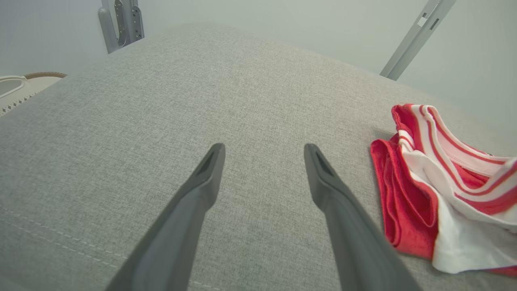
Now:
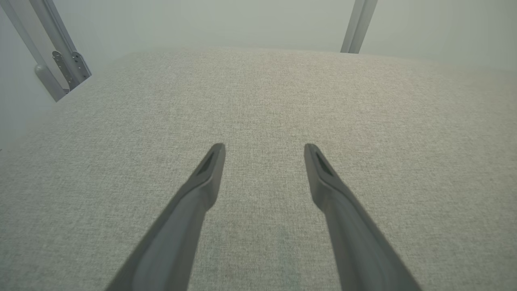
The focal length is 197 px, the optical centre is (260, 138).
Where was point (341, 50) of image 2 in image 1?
[380, 72]
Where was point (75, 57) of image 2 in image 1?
[134, 11]
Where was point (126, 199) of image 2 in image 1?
[204, 133]
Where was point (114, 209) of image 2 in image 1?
[194, 137]
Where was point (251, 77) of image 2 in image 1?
[310, 69]
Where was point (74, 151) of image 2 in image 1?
[159, 85]
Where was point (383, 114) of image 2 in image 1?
hidden
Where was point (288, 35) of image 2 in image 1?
[337, 45]
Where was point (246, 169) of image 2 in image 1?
[303, 139]
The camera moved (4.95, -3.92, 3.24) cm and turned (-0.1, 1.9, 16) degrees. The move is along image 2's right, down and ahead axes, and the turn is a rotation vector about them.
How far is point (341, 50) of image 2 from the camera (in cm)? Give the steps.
In image 1: (380, 72)
Lens distortion: small
Corrected for the turn = (380, 72) rotated by (0.1, -1.9, -16) degrees = (349, 44)
Parallax in x = 349 - 341 = 8 px, too small to triangulate
Estimated depth ~ 70.7 cm
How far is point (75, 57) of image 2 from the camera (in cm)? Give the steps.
In image 1: (134, 11)
Lens distortion: too large to triangulate
Estimated depth ~ 68.8 cm
